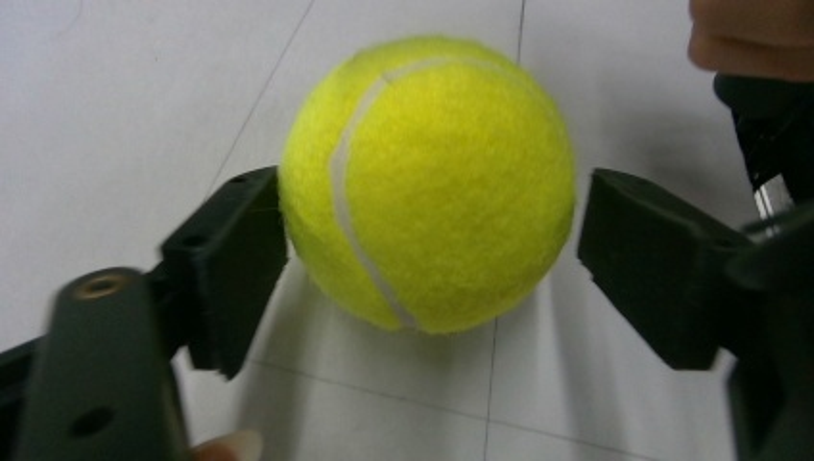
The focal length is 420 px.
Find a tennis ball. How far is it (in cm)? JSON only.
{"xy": [429, 162], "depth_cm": 7.0}
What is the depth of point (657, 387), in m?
0.123
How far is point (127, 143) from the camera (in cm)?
12.8
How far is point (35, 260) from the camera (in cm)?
10.7
